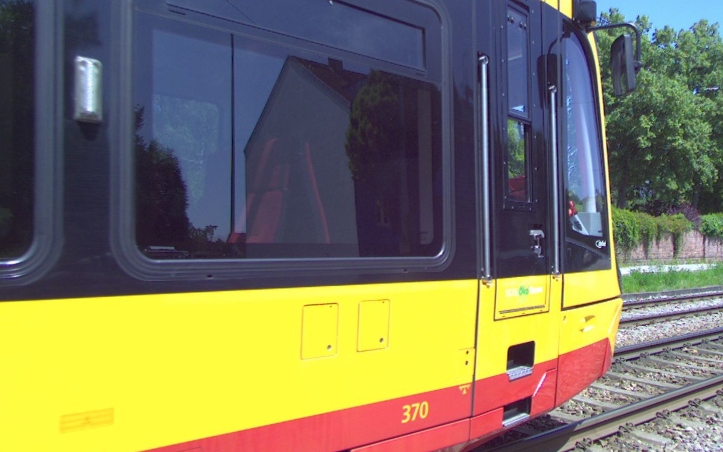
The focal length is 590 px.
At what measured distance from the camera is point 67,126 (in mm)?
4098

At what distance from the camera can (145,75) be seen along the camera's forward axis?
172 inches

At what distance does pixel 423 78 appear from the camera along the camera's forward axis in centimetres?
286

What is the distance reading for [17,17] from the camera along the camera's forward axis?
179cm

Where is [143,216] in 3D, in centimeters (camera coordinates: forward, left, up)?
(361, 129, 5)

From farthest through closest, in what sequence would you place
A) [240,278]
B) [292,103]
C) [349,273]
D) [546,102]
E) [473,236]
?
[292,103] → [546,102] → [473,236] → [349,273] → [240,278]

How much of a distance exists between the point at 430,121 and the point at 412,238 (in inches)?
21.4

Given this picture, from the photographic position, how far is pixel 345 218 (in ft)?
11.2

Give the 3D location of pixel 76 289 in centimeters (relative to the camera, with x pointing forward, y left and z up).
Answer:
(183, 85, -18)

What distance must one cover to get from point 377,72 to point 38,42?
1302 millimetres

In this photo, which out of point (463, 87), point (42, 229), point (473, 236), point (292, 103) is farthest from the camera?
point (292, 103)

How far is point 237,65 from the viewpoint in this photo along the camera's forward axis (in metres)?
2.24

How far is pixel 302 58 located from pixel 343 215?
3.88 ft

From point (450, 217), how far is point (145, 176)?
1436mm

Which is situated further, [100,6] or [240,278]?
[240,278]

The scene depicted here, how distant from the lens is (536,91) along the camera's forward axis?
11.6 ft

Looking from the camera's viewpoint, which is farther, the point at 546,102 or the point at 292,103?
the point at 292,103

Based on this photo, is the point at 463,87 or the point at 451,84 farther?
the point at 463,87

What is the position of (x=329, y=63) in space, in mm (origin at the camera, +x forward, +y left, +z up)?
(2502, 131, 650)

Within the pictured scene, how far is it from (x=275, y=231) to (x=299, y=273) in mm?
218

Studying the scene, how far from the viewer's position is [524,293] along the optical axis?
333 cm

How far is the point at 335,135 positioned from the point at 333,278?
1392mm

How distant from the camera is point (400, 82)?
108 inches
